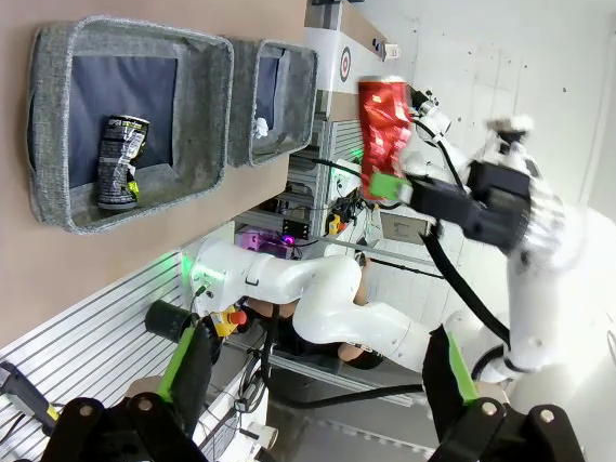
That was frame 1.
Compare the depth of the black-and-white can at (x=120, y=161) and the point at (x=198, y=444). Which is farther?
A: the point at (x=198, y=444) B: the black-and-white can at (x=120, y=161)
A: the point at (x=198, y=444)
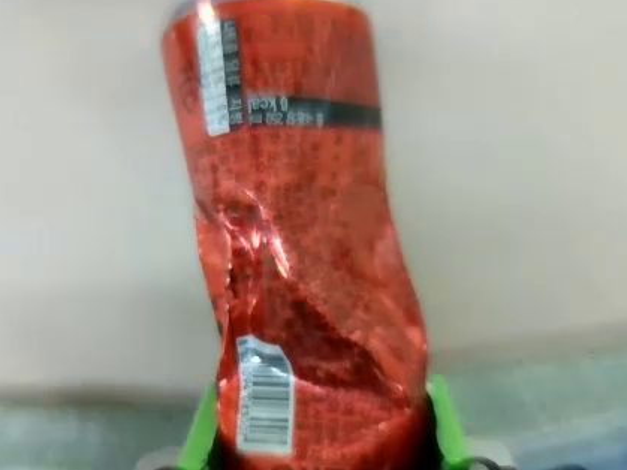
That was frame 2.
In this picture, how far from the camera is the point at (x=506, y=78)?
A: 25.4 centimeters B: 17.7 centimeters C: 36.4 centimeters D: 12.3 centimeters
A: 25.4 centimeters
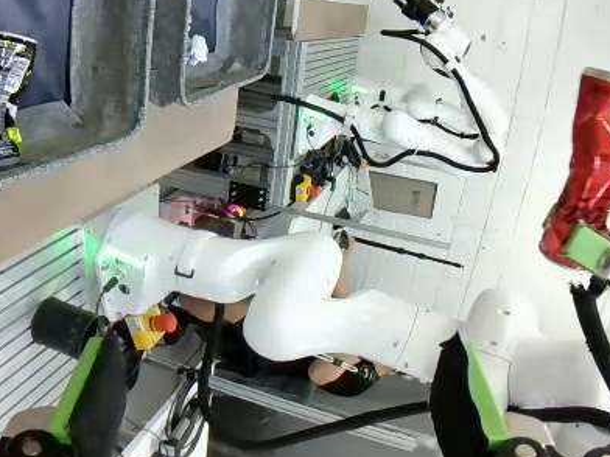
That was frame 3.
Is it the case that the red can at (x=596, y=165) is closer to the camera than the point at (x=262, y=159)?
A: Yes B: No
A: Yes
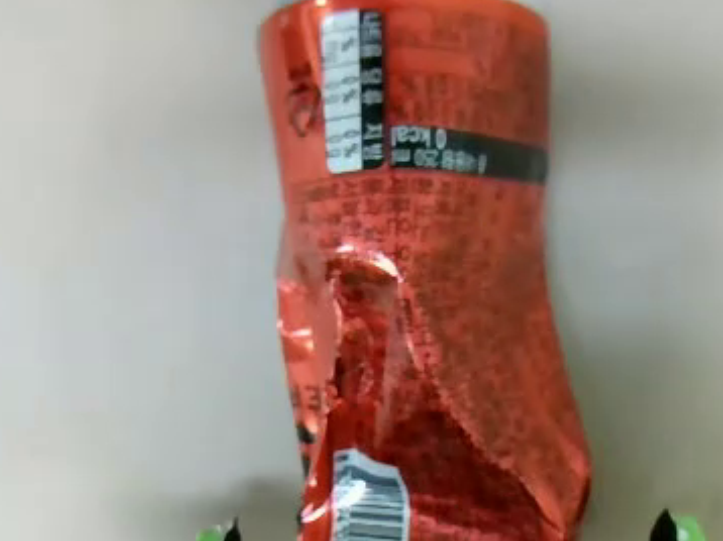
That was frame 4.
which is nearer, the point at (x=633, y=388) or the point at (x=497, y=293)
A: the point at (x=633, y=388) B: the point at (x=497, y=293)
B: the point at (x=497, y=293)
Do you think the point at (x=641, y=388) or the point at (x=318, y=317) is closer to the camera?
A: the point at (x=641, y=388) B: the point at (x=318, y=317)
B: the point at (x=318, y=317)
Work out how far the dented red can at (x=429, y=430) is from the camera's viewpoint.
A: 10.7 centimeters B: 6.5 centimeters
A: 10.7 centimeters
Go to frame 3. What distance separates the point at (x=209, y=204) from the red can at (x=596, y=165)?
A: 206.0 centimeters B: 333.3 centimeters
A: 206.0 centimeters
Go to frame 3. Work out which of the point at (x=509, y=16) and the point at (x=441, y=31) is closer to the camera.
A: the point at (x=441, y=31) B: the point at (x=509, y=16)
A: the point at (x=441, y=31)
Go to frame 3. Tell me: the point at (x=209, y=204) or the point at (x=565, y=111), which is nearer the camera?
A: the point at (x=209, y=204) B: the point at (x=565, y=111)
A: the point at (x=209, y=204)
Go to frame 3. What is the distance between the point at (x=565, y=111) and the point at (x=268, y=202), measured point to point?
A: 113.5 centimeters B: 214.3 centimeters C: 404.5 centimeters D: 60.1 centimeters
B: 214.3 centimeters
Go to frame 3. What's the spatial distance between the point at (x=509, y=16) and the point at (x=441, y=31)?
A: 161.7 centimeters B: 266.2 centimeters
A: 161.7 centimeters
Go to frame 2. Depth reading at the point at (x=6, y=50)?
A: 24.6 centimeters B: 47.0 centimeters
A: 24.6 centimeters
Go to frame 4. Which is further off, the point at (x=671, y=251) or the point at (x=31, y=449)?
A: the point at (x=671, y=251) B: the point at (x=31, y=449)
B: the point at (x=31, y=449)
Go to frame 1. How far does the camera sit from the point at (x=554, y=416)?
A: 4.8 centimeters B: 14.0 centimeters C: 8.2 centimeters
C: 8.2 centimeters
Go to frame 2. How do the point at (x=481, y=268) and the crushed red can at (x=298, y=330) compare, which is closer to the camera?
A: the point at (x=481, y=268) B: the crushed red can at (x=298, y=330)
B: the crushed red can at (x=298, y=330)
